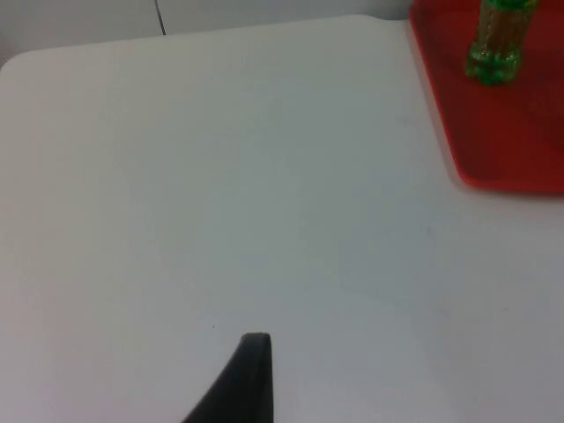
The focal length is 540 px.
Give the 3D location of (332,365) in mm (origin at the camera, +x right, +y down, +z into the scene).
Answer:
(36, 111, 416)

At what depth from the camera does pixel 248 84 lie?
653mm

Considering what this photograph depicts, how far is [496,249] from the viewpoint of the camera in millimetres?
477

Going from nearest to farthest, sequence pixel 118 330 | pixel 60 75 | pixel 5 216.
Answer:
pixel 118 330, pixel 5 216, pixel 60 75

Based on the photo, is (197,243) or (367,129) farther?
(367,129)

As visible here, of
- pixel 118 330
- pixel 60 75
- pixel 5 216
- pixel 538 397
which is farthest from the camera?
pixel 60 75

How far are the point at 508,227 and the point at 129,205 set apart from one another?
0.36 meters

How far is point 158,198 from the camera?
0.54 metres

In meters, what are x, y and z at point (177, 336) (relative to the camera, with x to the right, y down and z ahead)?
(-0.087, 0.093, 0.439)

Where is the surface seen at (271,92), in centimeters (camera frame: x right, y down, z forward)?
(-1.6, -15.3, 64.2)

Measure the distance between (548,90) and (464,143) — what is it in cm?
13.7

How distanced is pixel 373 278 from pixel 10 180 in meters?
0.39

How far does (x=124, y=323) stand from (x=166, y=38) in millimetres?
434

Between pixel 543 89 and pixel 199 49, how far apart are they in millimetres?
420

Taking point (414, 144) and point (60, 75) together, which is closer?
point (414, 144)

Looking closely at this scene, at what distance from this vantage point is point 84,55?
2.340ft

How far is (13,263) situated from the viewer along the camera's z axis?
1.627ft

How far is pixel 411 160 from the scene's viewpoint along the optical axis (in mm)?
554

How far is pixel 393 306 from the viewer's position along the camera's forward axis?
0.45 m

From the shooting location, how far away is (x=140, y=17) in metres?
0.71

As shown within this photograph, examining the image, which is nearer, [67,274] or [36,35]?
[67,274]

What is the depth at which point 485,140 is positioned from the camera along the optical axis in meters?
0.57

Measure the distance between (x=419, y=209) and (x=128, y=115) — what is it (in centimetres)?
34.6
